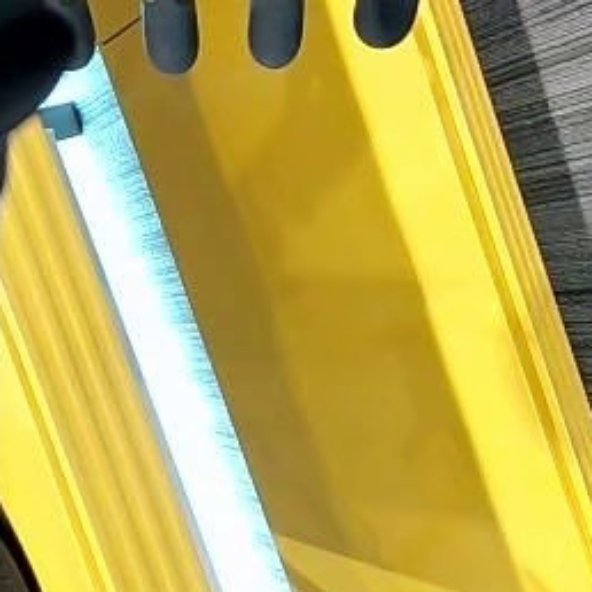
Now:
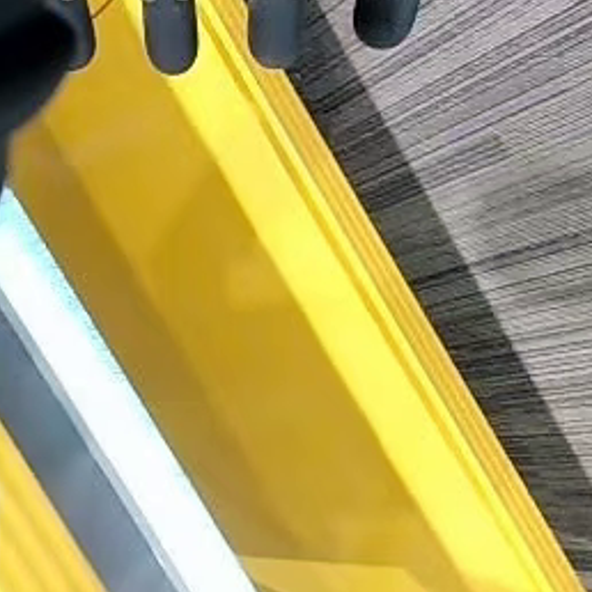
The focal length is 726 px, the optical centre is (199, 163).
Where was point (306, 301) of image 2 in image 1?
[431, 284]
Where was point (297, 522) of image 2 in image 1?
[352, 514]
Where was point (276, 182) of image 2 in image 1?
[432, 145]
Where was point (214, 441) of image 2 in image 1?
[279, 410]
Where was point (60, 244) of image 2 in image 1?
[161, 171]
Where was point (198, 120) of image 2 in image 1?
[355, 61]
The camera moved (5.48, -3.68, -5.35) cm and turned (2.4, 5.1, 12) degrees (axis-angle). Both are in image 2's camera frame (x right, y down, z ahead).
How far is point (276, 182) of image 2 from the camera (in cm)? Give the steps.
Match in image 1: (432, 145)
Lens distortion: small
Without the rotation = (432, 145) rotated by (-2.4, -5.1, -12) degrees = (357, 135)
Disparity in x = 357 - 276 = 81 px
Pixels from centre = 357 - 199 = 158 px
Depth = (focal length * move right - pixels from centre * move ahead) / disparity = (726 * 5.48 - 158 * (-5.35)) / 81 = (3978.48 - (-845.3)) / 81 = 4823.78 / 81 = 59.6 cm
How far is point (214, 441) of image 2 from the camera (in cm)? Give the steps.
Match in image 1: (279, 410)
Lens distortion: small
Without the rotation = (279, 410) rotated by (-2.4, -5.1, -12) degrees = (268, 426)
Disparity in x = 268 - 214 = 54 px
Pixels from centre = 268 - 199 = 69 px
Depth = (focal length * move right - pixels from centre * move ahead) / disparity = (726 * 5.48 - 69 * (-5.35)) / 54 = (3978.48 - (-369.15)) / 54 = 4347.63 / 54 = 80.5 cm
